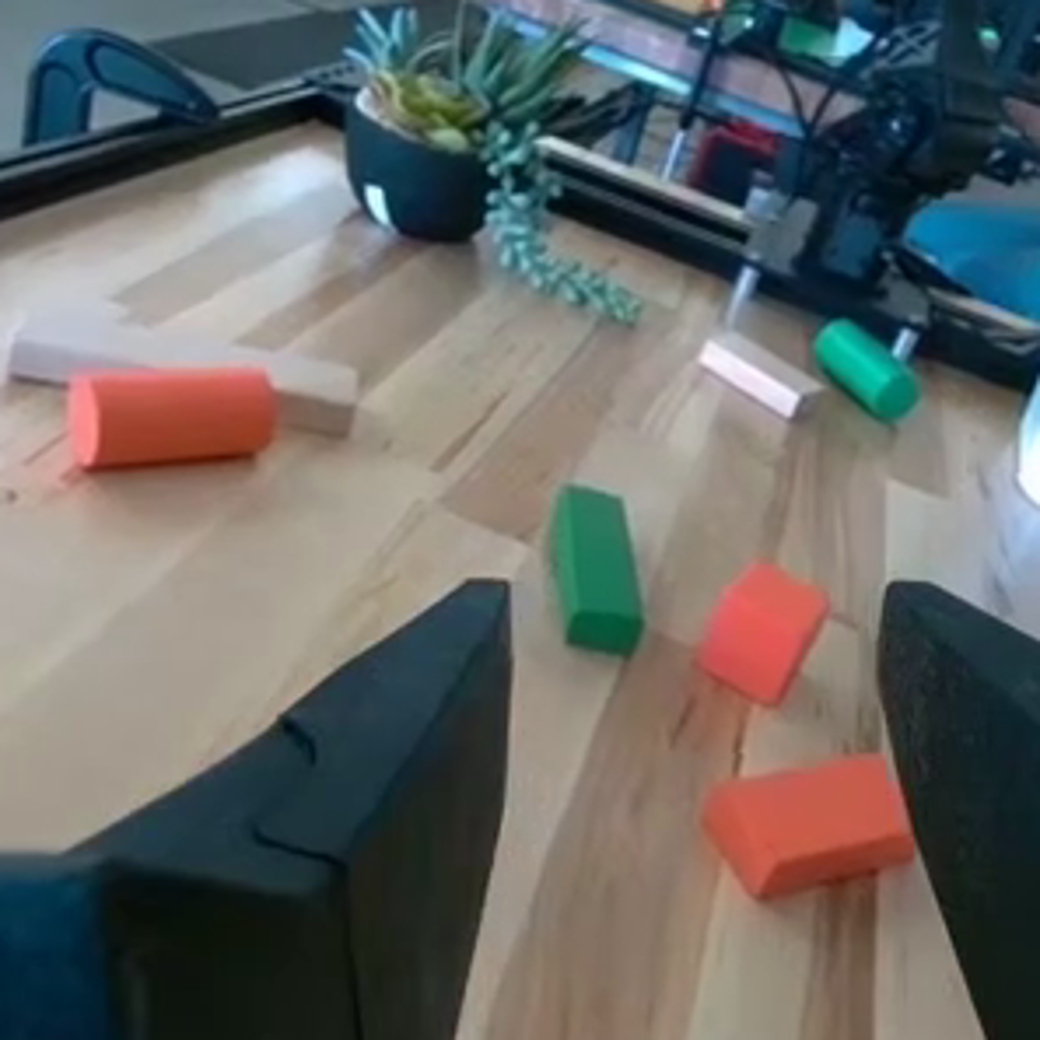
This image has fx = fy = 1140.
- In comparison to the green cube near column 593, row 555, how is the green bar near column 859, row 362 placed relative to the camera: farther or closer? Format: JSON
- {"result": "farther"}
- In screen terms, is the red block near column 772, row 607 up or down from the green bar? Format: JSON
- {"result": "down"}
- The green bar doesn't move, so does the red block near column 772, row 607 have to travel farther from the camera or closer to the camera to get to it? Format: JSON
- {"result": "farther"}
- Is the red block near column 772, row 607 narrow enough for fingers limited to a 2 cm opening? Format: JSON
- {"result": false}
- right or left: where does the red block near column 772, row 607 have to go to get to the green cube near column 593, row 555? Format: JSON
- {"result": "left"}
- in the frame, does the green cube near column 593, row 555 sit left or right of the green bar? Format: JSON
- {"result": "left"}
